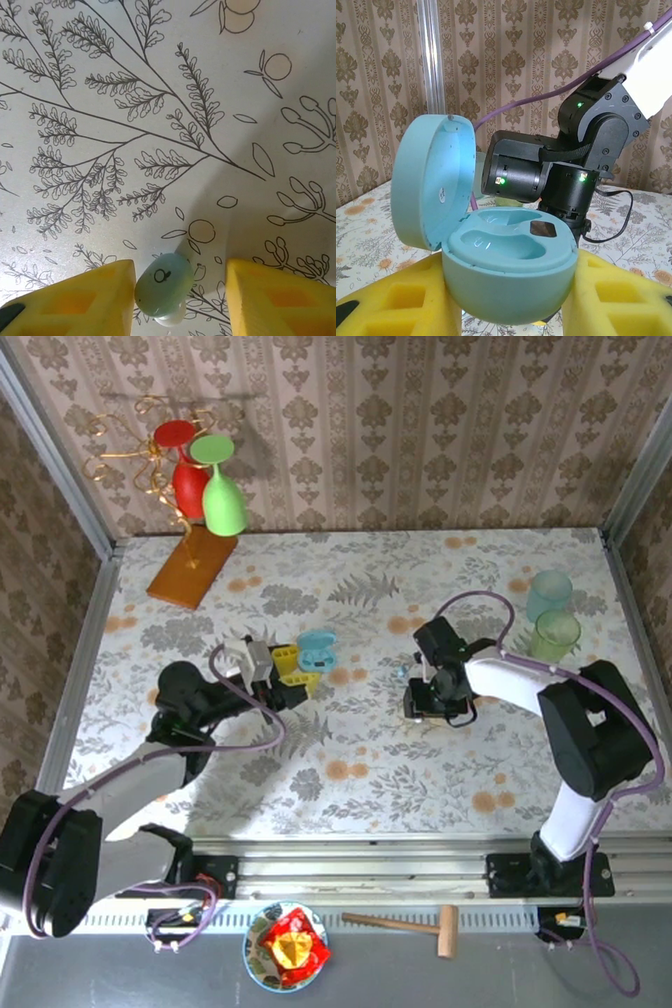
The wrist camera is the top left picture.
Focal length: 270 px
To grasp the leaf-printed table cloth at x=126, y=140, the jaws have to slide left.
